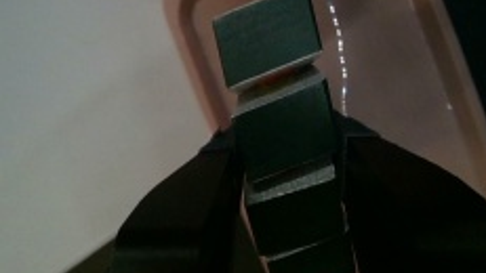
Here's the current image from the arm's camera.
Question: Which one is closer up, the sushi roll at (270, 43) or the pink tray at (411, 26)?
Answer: sushi roll

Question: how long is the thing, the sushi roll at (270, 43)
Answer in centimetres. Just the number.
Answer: 3.2

